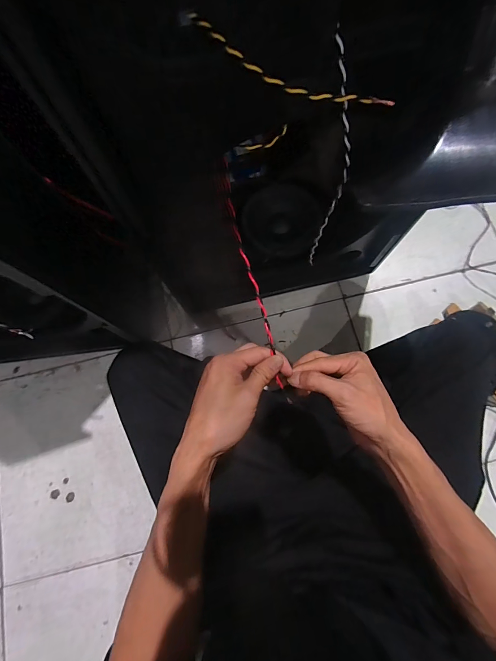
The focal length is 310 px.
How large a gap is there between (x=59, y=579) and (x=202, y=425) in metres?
0.591

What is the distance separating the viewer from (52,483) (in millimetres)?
643

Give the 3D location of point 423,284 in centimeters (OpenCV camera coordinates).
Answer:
(39.8, -10.5, 71.5)

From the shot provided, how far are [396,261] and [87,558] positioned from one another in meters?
0.881

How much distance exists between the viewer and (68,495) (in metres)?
0.634

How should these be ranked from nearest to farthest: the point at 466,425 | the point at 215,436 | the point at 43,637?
the point at 215,436 < the point at 466,425 < the point at 43,637

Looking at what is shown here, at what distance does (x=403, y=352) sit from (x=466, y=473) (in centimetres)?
19.1

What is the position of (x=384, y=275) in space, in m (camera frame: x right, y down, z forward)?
(0.311, -0.124, 0.715)

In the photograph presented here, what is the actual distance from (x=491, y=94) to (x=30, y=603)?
38.28 inches

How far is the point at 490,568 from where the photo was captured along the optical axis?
290 millimetres

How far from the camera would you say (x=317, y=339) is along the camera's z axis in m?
0.687

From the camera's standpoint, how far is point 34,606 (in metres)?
0.584

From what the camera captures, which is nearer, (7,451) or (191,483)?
(191,483)

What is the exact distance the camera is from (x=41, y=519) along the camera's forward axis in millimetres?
623

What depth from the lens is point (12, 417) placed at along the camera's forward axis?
67.7 cm

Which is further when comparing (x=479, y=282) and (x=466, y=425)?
(x=479, y=282)

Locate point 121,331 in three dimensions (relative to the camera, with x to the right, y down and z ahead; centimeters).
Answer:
(-21.8, 0.1, 54.3)

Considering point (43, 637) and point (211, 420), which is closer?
point (211, 420)

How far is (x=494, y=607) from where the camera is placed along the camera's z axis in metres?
0.292

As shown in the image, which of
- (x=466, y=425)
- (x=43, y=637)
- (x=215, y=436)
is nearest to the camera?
(x=215, y=436)

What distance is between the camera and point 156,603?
284 millimetres

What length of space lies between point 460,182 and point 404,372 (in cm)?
33.6

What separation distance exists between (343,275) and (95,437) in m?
0.623
